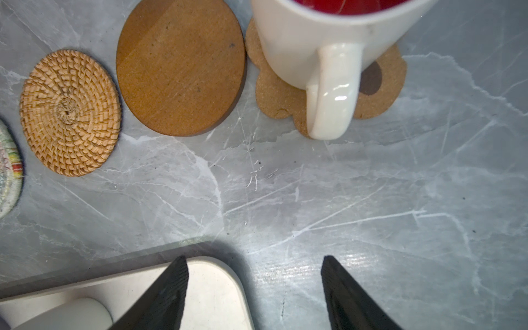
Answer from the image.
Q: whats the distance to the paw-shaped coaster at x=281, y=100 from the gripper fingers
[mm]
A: Estimated at 106 millimetres.
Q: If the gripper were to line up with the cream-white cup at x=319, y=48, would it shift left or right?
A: Right, I think.
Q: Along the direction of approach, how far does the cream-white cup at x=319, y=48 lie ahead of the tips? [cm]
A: Looks like 2.0 centimetres.
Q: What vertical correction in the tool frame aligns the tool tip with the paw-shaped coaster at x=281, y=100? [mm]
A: The gripper should go 62 millimetres up.
